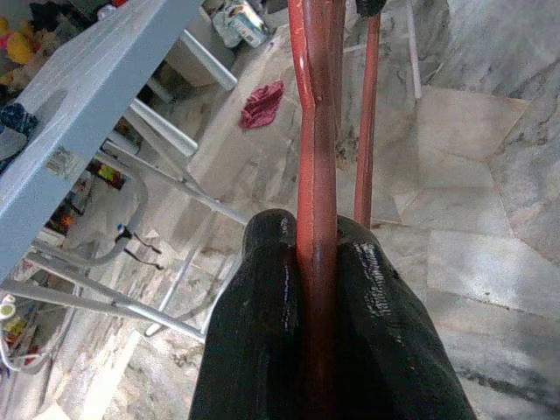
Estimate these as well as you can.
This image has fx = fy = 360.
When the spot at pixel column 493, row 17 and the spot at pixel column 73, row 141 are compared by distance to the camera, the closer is the spot at pixel column 73, row 141.
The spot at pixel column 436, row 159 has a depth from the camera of 988 mm.
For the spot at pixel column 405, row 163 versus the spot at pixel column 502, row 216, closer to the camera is the spot at pixel column 502, row 216.
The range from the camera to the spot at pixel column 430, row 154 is 1007 mm.
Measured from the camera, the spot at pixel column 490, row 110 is 973 mm away.
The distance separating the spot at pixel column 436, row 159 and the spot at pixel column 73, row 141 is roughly 880 mm.
